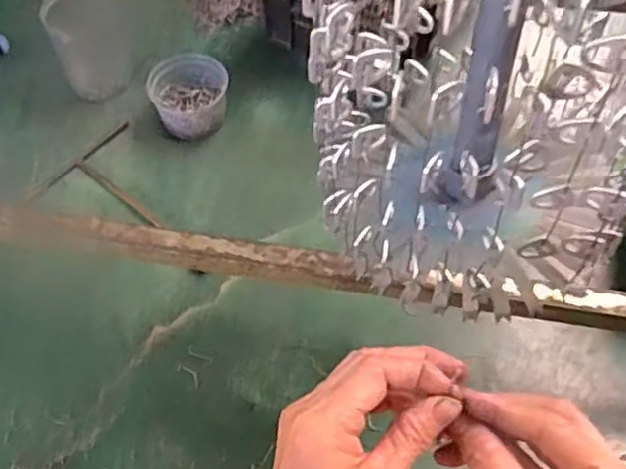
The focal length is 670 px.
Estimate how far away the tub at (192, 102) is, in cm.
99.8
